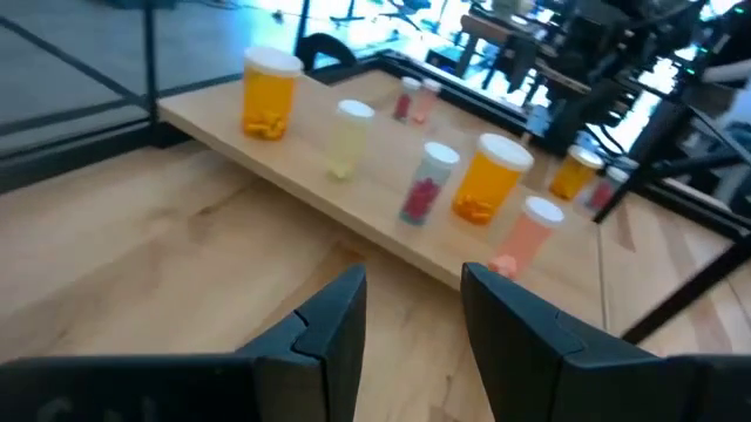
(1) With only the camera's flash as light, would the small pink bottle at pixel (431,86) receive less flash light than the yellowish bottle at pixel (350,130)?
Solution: yes
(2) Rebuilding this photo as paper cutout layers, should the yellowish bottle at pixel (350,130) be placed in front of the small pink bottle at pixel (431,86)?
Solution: yes
